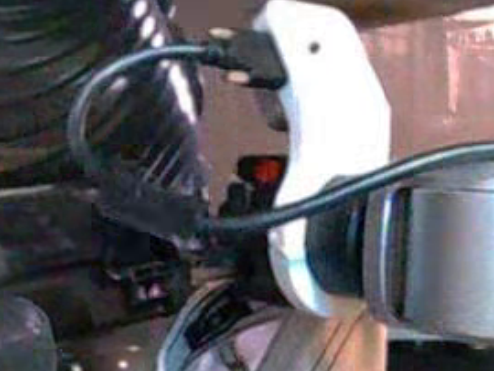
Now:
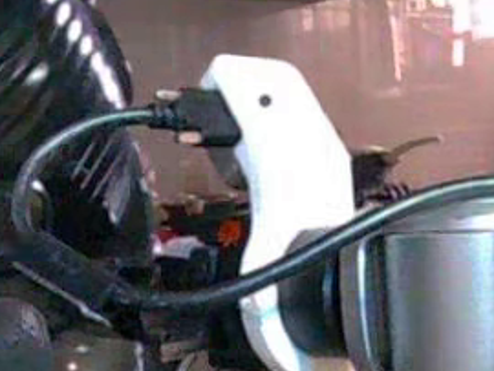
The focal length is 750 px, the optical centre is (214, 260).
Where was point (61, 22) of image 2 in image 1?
[145, 35]
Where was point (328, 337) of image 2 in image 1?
moved
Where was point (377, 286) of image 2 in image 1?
moved
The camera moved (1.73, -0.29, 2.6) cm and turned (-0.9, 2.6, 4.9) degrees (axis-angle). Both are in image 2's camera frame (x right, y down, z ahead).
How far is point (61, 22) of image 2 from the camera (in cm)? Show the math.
In image 1: (145, 35)
Lens distortion: small
With the camera's turn undone = (145, 35) rotated by (0.9, -2.6, -4.9) degrees = (90, 29)
Parallax in x = 90 - 61 = 29 px
Pixels from centre = 90 - 214 = -124 px
Depth = (focal length · move right - pixels from centre · move ahead) / parallax = (750 · 1.73 - (-124) · 2.6) / 29 = (1297.5 - (-322.4)) / 29 = 1619.9 / 29 = 55.9 cm
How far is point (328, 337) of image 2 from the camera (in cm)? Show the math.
In image 1: it moved, so can't triangulate
Depth ≈ 24.9 cm
